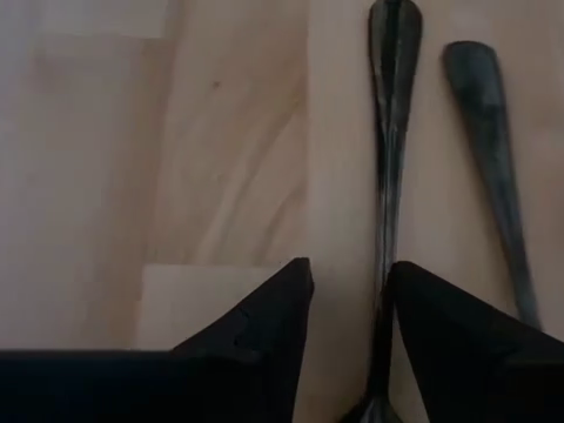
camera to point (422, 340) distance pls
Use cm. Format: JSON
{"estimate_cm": 8.2}
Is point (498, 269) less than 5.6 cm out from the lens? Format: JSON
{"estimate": false}
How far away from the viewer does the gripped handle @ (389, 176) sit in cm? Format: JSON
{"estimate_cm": 11.3}
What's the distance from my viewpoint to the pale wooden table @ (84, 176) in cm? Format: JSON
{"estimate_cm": 11.5}
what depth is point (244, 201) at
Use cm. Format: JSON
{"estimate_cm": 11.3}
